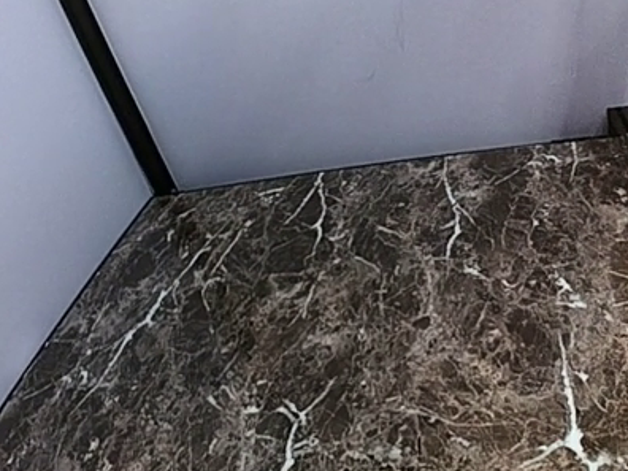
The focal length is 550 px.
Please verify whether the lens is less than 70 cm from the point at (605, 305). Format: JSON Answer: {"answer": true}
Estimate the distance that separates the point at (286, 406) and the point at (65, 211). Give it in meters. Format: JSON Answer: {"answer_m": 0.465}
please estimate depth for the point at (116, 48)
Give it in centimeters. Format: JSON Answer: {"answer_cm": 80.5}
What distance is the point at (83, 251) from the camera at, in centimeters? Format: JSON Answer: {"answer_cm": 74.8}
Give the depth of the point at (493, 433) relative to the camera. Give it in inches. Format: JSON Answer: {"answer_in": 14.5}
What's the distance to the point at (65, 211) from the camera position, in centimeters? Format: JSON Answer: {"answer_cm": 72.2}
